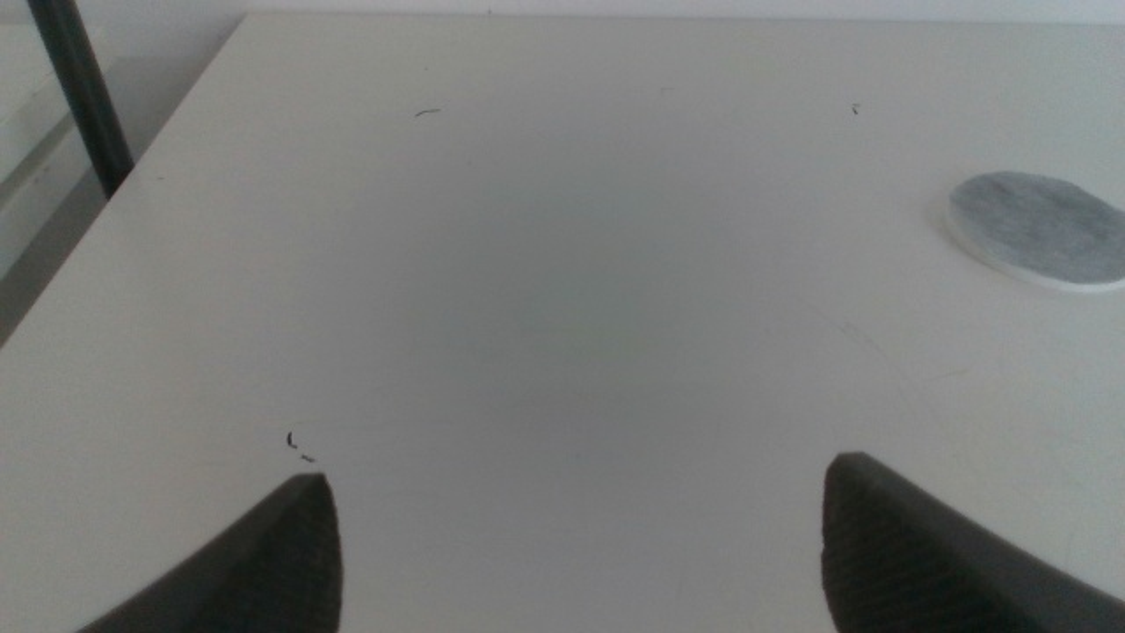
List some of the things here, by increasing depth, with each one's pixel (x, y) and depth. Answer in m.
gray round disc: [1046, 231], 0.362 m
black metal pole: [78, 71], 0.364 m

